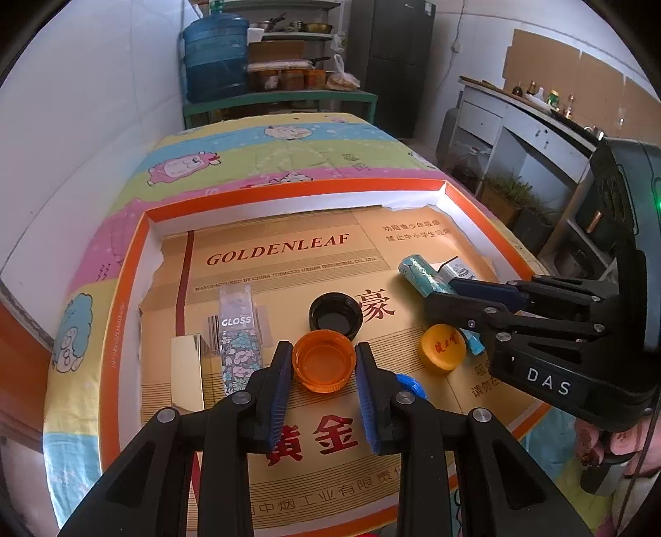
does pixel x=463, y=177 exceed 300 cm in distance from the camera no
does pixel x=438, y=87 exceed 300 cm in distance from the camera no
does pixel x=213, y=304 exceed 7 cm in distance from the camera yes
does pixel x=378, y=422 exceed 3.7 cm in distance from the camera yes
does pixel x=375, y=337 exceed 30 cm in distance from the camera no
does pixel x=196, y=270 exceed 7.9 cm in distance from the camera yes
